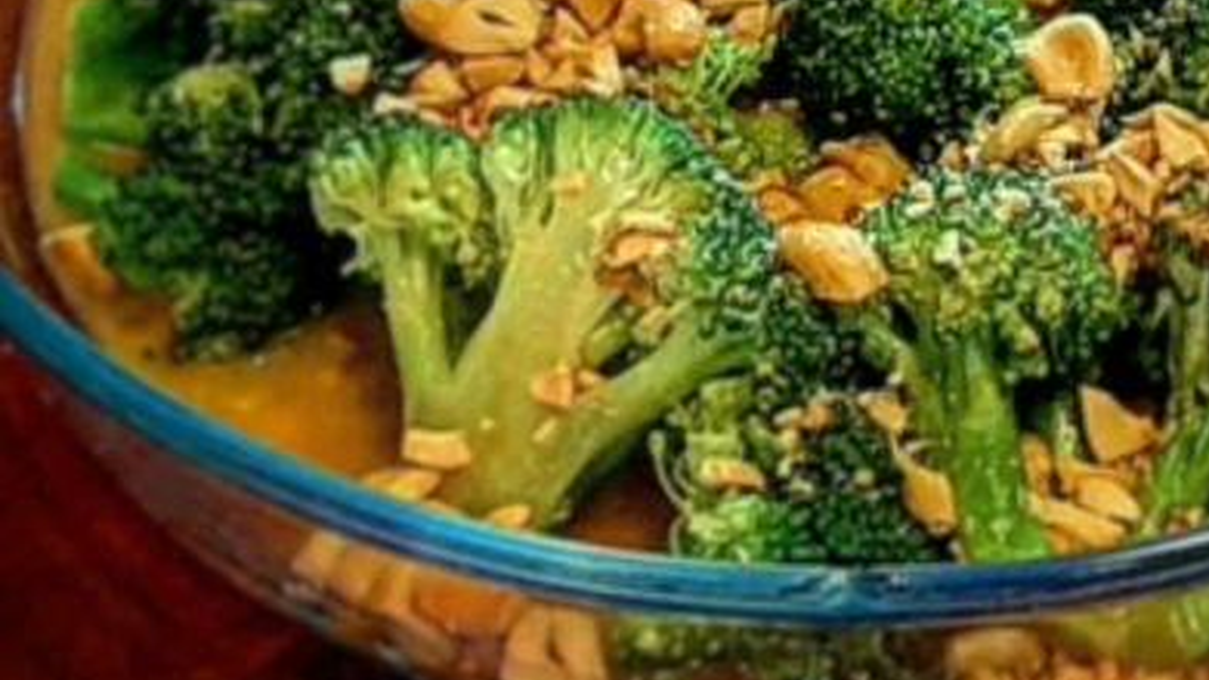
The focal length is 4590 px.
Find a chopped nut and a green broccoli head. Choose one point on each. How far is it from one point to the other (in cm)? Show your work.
Chopped nut: at (471, 20), depth ≈ 56.0 cm
Green broccoli head: at (548, 285), depth ≈ 52.2 cm
Difference across the image ≈ 3.2 cm
Depth difference = 56.0 - 52.2 = 3.8 cm
Distance = √(difference across the image² + depth difference²) = √(3.2² + 3.8²) = 5.0 cm
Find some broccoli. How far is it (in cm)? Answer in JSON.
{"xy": [236, 35], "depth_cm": 56.0}
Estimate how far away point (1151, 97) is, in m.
0.541
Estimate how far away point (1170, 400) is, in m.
0.518
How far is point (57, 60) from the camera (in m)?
0.586
